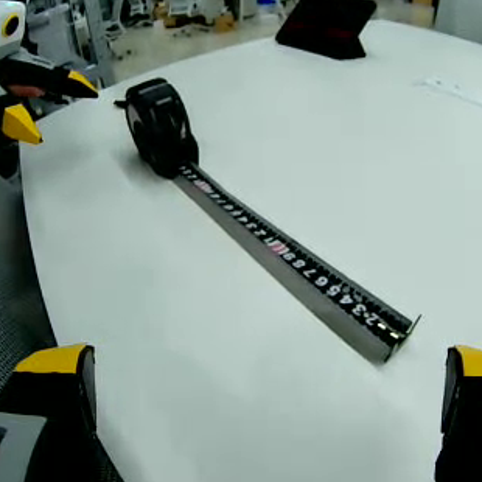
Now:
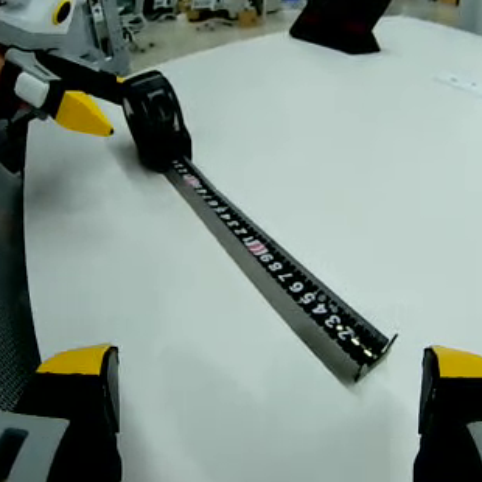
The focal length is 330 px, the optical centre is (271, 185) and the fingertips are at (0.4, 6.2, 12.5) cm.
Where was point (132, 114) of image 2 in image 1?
[139, 121]
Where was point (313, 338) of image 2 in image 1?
[341, 326]
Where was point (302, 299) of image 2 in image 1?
[328, 291]
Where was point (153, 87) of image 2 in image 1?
[161, 95]
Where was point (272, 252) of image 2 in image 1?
[294, 251]
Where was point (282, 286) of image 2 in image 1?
[308, 281]
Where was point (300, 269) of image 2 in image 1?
[323, 265]
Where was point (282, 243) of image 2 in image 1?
[300, 242]
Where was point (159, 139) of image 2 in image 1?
[166, 146]
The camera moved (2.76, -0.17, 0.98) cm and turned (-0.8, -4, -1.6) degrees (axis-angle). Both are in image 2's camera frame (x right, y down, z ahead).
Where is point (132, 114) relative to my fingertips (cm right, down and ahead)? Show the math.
In image 1: (139, 121)
Lens distortion: large, but it mostly cancels out here
Without the rotation = (139, 121) rotated by (0.8, 4, 1.6) degrees = (167, 115)
Shift in x = 167 − 132 = 35 px
Pixels from centre = 167 − 271 = -104 px
Depth = (focal length × move right − pixels from centre × move ahead) / shift = (330 × 2.76 − (-104) × 0.98) / 35 = (910.8 − (-101.92)) / 35 = 1012.72 / 35 = 28.9 cm
Right of the camera ≈ -13.2 cm
Down from the camera ≈ -6.8 cm
From the fingertips = (right, down, depth) − fingertips = (-13.2, -6.8, 28.9) − (0.4, 6.2, 12.5) = (-13.6, -13.0, 16.4) cm
Between the fingers? no
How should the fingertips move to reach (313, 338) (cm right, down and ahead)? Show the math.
In image 1: (341, 326)
Lens distortion: large, but it mostly cancels out here
Without the rotation = (341, 326) rotated by (0.8, 4, 1.6) degrees = (361, 325)
Shift in x = 361 − 313 = 48 px
Pixels from centre = 361 − 271 = 90 px
Depth = (focal length × move right − pixels from centre × move ahead) / shift = (330 × 2.76 − 90 × 0.98) / 48 = (910.8 − 88.2) / 48 = 822.6 / 48 = 17.1 cm
Right of the camera ≈ 2.4 cm
Down from the camera ≈ 8.6 cm
From the fingertips = (right, down, depth) − fingertips = (2.4, 8.6, 17.1) − (0.4, 6.2, 12.5) = (2.0, 2.4, 4.6) cm
Between the fingers? no
